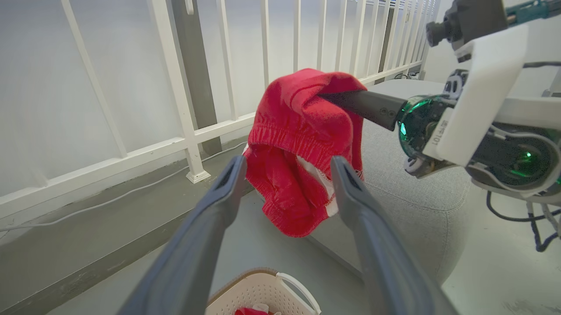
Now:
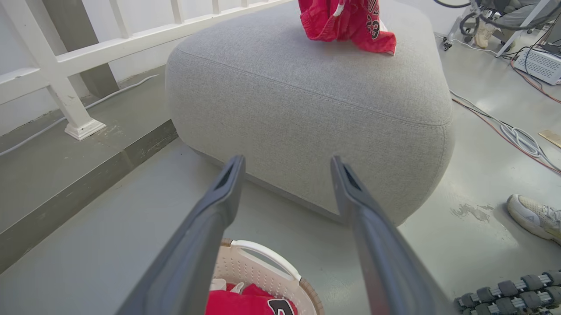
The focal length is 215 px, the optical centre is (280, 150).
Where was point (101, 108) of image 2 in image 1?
[210, 162]
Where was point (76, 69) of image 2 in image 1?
[203, 139]
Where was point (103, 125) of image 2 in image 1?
[209, 175]
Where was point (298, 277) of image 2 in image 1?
[319, 312]
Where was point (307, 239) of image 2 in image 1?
[341, 295]
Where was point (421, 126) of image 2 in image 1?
[425, 209]
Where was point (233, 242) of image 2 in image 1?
[278, 273]
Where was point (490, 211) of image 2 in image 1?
[557, 314]
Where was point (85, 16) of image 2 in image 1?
[212, 104]
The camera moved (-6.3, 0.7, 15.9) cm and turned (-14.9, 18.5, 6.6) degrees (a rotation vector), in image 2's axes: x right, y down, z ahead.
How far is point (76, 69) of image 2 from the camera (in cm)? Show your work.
Same point in image 1: (203, 139)
Lens distortion: too large to triangulate
Estimated depth ~ 46.6 cm
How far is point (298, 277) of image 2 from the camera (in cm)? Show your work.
Same point in image 1: (319, 312)
Lens distortion: small
Corrected for the turn = (319, 312) rotated by (14.9, -18.5, -6.6) degrees = (261, 235)
Disparity in y = 235 - 277 = -42 px
Pixels from centre = 235 - 150 = 85 px
Depth = (focal length * move down - pixels from centre * move ahead) / disparity = (215 * 0.7 - 85 * 15.9) / (-42) = (150.5 - 1351.5) / (-42) = -1201 / (-42) = 28.6 cm
